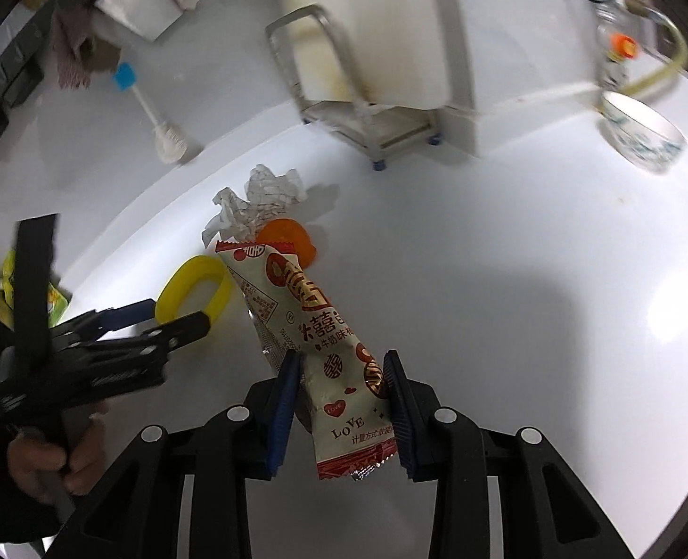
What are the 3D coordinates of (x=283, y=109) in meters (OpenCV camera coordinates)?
(-0.089, -0.255, 0.373)

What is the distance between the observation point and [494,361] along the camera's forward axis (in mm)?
133

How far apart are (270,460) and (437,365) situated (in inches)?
4.15

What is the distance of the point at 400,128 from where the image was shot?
0.250m

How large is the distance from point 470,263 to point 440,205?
0.198ft

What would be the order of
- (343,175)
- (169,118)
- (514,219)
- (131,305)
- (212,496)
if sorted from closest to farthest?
(212,496)
(514,219)
(131,305)
(343,175)
(169,118)

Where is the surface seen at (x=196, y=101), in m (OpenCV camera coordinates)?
(-0.202, -0.251, 0.307)

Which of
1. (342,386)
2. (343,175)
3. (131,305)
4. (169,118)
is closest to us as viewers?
(342,386)

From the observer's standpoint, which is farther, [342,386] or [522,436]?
[342,386]

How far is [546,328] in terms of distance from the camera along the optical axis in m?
0.132

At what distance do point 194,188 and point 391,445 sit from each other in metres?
0.427

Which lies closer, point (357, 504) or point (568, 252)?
point (357, 504)

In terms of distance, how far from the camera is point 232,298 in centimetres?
21.5

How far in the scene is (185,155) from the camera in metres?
0.352

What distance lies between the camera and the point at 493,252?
0.172 meters

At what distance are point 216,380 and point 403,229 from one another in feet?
0.557

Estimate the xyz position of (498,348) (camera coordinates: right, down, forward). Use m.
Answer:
(0.083, 0.036, 0.136)

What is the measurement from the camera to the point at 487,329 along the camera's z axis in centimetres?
14.4

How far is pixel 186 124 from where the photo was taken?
0.324 m

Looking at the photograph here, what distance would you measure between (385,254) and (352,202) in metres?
0.068

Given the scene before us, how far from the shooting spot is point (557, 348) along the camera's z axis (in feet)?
0.405

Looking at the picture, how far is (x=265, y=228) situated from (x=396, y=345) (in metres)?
0.121
